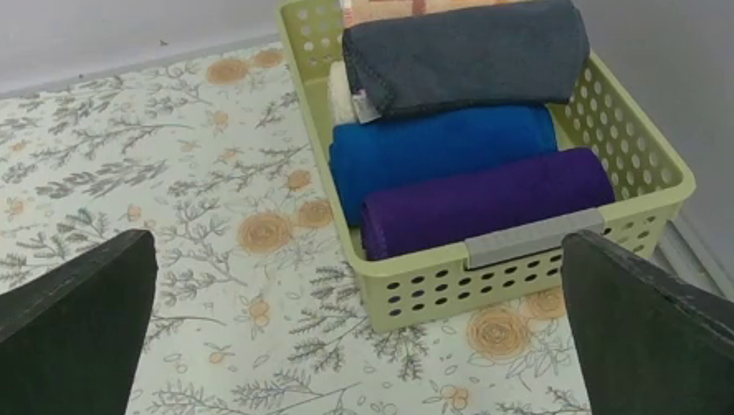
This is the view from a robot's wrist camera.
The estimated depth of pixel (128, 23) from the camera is 66.7 centimetres.
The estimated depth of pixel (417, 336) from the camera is 46.2 centimetres.
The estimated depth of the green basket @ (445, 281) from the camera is 43.2 centimetres.
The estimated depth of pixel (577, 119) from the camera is 52.7 centimetres.
